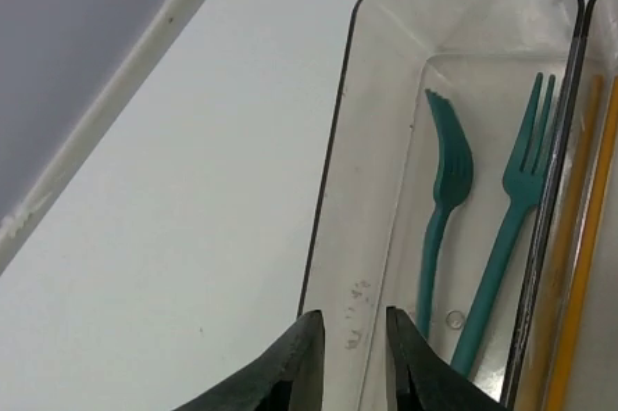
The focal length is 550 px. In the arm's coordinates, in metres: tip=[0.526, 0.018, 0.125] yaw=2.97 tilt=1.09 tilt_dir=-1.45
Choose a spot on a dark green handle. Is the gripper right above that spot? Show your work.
Dark green handle: at (499, 261)
Going straight down, the gripper lands at: (464, 324)
Offset right in the picture ≈ 0.016 m
Offset up in the picture ≈ 0.024 m
Picture right, in the arm's axes = (cos(yaw), sin(yaw)) = (cos(2.97), sin(2.97)) = (-0.985, 0.171)
Picture up, in the arm's axes = (-sin(yaw), cos(yaw)) = (-0.171, -0.985)
Move = offset right × picture right + offset up × picture up = 0.016 × (-0.985, 0.171) + 0.024 × (-0.171, -0.985) = (-0.020, -0.021) m
Target = tip + move = (0.526, 0.018) + (-0.020, -0.021) = (0.506, -0.003) m
Distance to move = √((-0.020)² + (-0.021)²) = 0.029 m
Lined up (within 0.02 m)? 0.029 ≥ 0.02, so no
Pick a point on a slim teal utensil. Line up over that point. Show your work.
Slim teal utensil: at (529, 158)
Going straight down, the gripper lands at: (464, 324)
Offset right in the picture ≈ 0.030 m
Offset up in the picture ≈ 0.064 m
Picture right, in the arm's axes = (cos(yaw), sin(yaw)) = (cos(2.97), sin(2.97)) = (-0.985, 0.171)
Picture up, in the arm's axes = (-sin(yaw), cos(yaw)) = (-0.171, -0.985)
Move = offset right × picture right + offset up × picture up = 0.030 × (-0.985, 0.171) + 0.064 × (-0.171, -0.985) = (-0.040, -0.058) m
Target = tip + move = (0.526, 0.018) + (-0.040, -0.058) = (0.486, -0.040) m
Distance to move = √((-0.040)² + (-0.058)²) = 0.070 m
Already lined up (within 0.02 m)? 0.070 ≥ 0.02, so no
